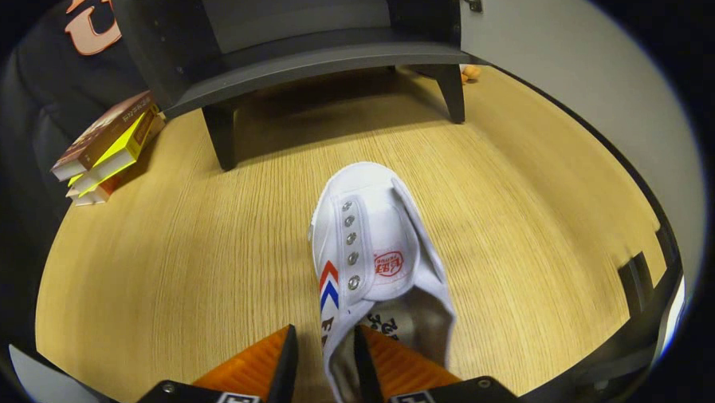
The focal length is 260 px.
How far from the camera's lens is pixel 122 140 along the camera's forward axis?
0.968 feet

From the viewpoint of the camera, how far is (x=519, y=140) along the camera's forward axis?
0.32 m

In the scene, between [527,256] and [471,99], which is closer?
[527,256]

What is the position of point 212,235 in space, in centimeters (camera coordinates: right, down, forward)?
(-14.9, 3.8, 23.8)

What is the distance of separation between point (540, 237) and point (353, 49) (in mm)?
303

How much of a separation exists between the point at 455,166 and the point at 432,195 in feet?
0.20

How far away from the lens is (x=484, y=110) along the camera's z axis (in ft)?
1.24

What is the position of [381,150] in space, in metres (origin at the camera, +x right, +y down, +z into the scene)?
(0.030, -0.071, 0.310)

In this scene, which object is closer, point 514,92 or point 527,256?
point 527,256

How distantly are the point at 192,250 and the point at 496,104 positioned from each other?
0.53 m

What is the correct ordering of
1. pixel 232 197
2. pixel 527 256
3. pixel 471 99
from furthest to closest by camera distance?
pixel 471 99, pixel 232 197, pixel 527 256

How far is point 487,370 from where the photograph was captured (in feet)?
0.44

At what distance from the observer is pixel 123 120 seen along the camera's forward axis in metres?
0.32

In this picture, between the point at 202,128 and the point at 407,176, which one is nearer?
the point at 407,176

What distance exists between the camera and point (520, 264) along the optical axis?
194 mm

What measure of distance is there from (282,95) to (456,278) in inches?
18.47

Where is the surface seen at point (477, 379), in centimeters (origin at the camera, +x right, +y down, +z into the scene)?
(4.8, 7.2, 6.6)

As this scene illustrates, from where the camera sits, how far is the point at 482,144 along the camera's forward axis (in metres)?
0.31

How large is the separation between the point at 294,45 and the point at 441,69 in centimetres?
20.7

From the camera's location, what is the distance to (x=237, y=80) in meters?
0.22

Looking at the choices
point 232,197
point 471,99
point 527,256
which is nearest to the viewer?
point 527,256

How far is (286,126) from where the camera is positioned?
37.0cm

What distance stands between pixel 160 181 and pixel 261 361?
36.3cm
